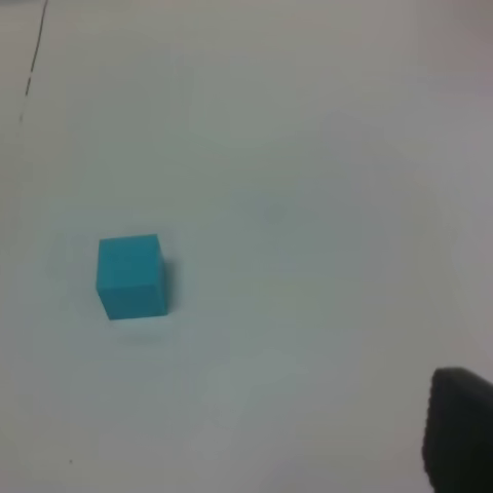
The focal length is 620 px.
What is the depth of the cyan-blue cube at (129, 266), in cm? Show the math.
Actual size ≈ 5.3 cm
Opposite edges: (127, 236), (134, 317)
Size in the image = √((134 - 127)² + (317 - 236)²) = 81 px
Depth = focal length · actual size / size in the image = 620 · 5.3 / 81 = 40.6 cm
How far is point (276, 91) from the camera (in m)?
0.549
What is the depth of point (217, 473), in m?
0.345
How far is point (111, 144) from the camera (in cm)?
52.6
